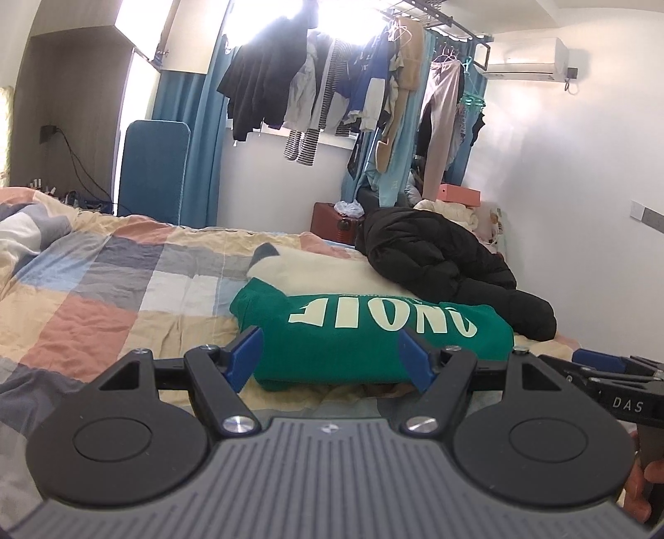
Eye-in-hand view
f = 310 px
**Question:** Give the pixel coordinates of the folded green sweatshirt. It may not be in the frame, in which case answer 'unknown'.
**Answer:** 373,340

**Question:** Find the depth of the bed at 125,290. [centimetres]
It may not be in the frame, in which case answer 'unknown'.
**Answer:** 58.8 cm

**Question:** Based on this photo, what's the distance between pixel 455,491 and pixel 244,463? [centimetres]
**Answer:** 3.9 cm

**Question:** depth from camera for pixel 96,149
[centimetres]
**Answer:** 117.4 cm

